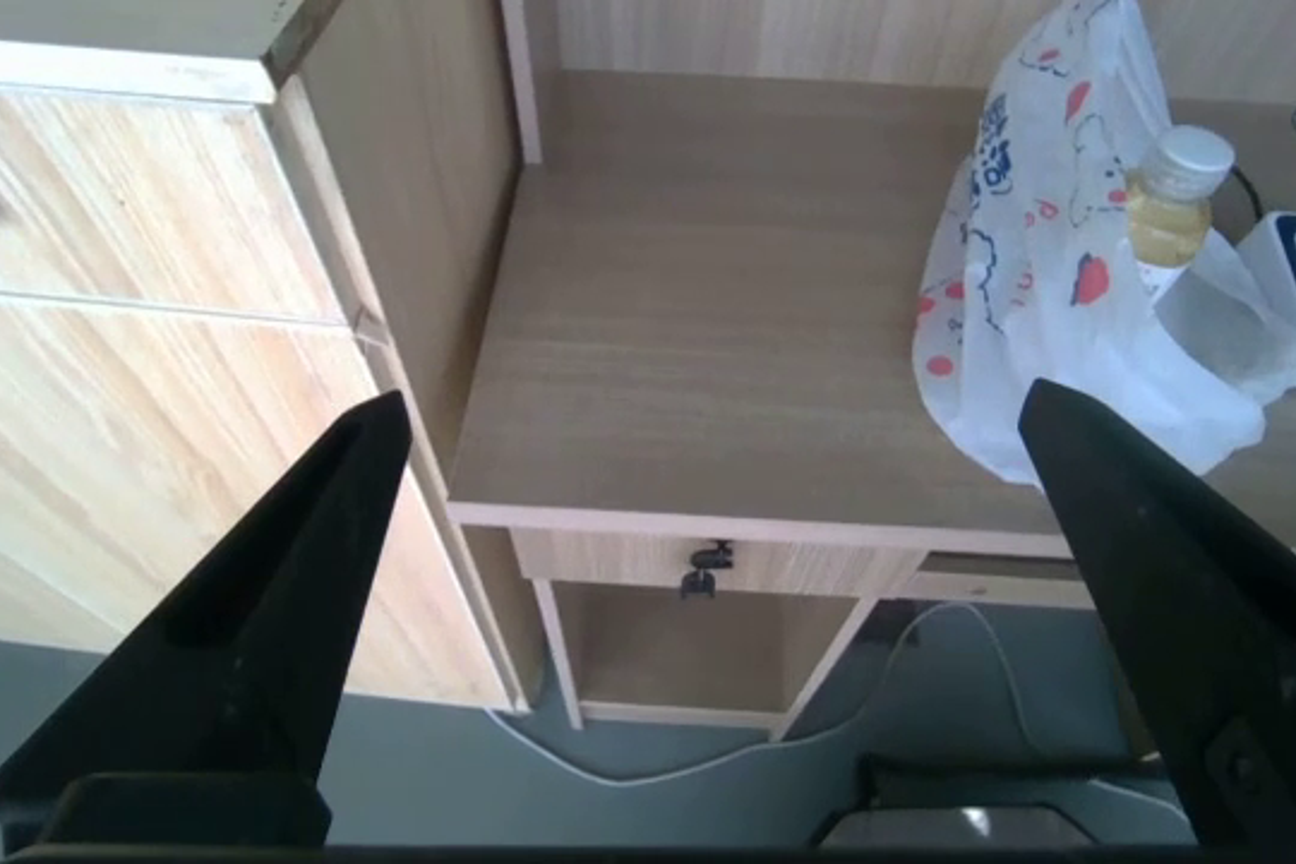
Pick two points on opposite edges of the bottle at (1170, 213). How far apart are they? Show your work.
Physical span ≈ 4.3 cm
Edge pixels: (1128, 198), (1207, 226)
Span in the image = √((1207 − 1128)² + (226 − 198)²) = 84 px
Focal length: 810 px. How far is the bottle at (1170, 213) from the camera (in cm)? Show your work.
Depth = focal length × physical span / span in the image = 810 × 4.3 / 84 = 41.5 cm
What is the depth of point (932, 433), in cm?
50.1
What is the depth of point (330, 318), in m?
0.401
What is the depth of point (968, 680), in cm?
110.9
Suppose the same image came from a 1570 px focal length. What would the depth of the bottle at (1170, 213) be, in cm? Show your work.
Depth = focal length × physical span / span in the image = 1570 × 4.3 / 84 = 80.4 cm
